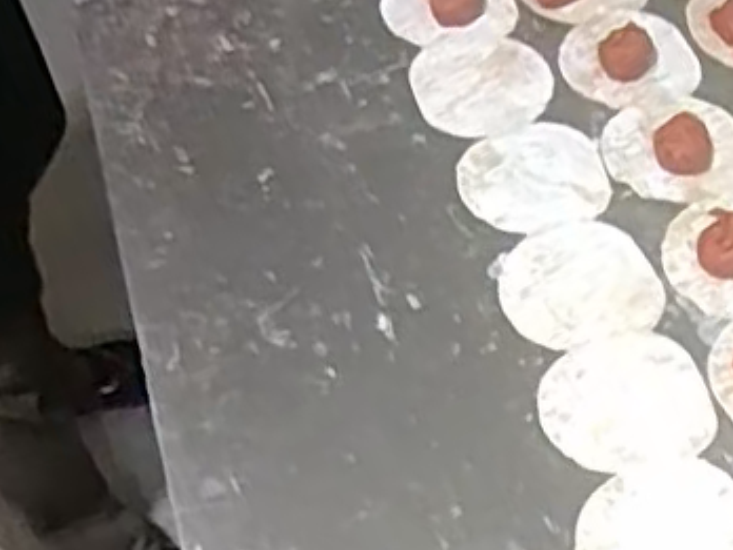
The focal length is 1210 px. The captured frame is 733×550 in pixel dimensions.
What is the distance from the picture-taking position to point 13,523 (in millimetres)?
1173

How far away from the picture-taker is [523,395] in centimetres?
58.4

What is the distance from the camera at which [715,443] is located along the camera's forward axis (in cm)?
55.6

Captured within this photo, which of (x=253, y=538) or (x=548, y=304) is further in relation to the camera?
(x=548, y=304)

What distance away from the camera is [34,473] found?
3.764 feet

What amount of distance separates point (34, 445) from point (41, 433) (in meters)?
0.013

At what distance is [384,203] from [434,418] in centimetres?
14.2

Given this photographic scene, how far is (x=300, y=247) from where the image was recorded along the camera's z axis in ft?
2.135

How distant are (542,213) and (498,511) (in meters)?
0.180

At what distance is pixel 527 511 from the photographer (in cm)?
54.6

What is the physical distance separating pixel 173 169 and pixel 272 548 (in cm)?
24.1

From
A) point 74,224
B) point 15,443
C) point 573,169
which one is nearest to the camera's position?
point 573,169

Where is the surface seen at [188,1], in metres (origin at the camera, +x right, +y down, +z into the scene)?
(-0.109, -0.170, 0.779)

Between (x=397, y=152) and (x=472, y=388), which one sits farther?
(x=397, y=152)

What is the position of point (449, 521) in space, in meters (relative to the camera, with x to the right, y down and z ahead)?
(0.038, 0.113, 0.548)

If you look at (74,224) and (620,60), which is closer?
(620,60)

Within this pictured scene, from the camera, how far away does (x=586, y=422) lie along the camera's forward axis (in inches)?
22.47

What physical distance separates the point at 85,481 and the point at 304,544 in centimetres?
67.6

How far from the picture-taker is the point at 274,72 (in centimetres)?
73.6

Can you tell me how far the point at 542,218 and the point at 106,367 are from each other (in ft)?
3.124

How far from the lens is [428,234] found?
65.0 cm

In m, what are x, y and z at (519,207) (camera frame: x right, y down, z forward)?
(0.084, -0.037, 0.658)

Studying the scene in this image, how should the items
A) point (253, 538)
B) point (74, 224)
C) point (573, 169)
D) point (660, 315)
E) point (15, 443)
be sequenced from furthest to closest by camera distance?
point (74, 224)
point (15, 443)
point (573, 169)
point (660, 315)
point (253, 538)
